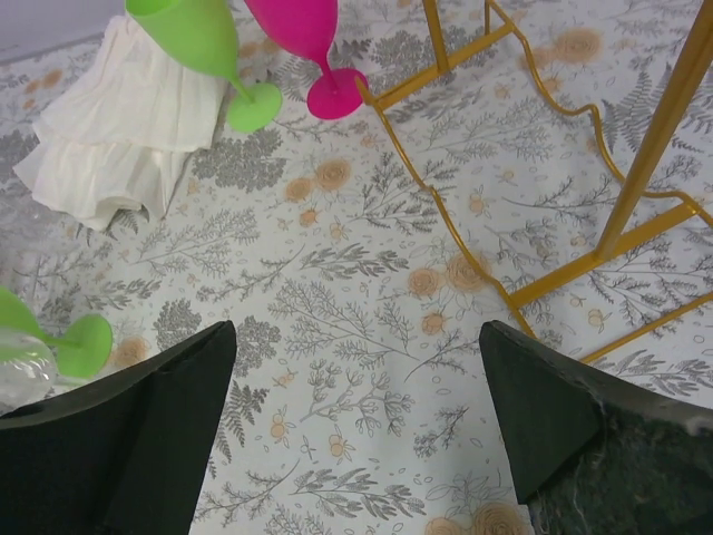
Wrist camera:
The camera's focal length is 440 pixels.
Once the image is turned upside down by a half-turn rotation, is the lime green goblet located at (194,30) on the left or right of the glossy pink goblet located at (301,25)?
right
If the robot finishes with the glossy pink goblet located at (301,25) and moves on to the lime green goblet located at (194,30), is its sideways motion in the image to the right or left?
left
